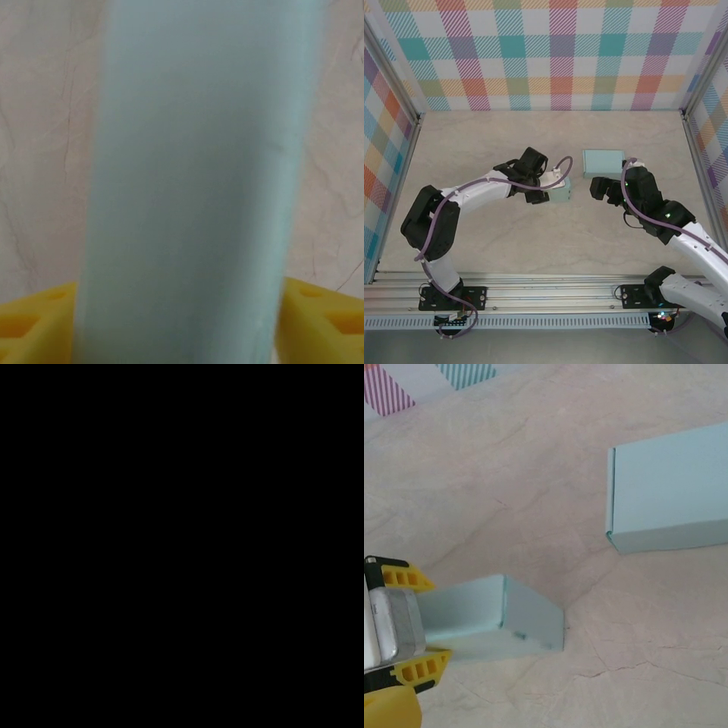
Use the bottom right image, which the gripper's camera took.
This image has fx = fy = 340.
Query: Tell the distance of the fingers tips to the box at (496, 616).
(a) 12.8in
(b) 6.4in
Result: b
